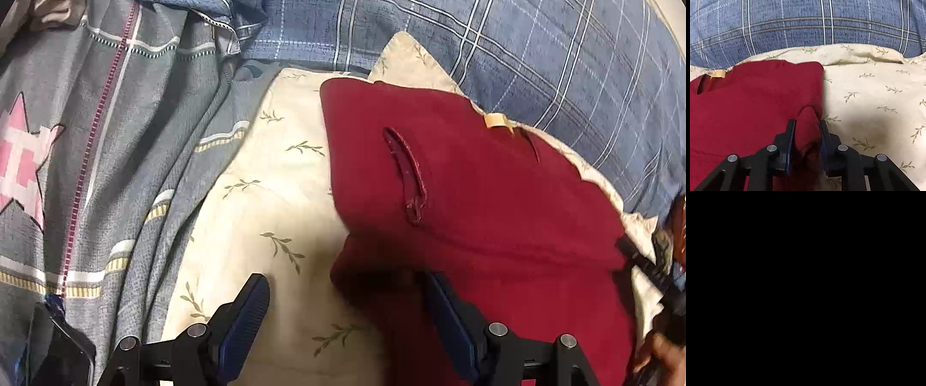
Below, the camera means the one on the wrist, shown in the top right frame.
How far back from the lens is the large blue plaid pillow at [803, 7] (centimetres)? 19.0 centimeters
How far is pixel [768, 153] from me, looking through this camera (centimetres)? 7.2 centimeters
Depth to pixel [791, 92], please. [centimetres] 14.8 centimeters
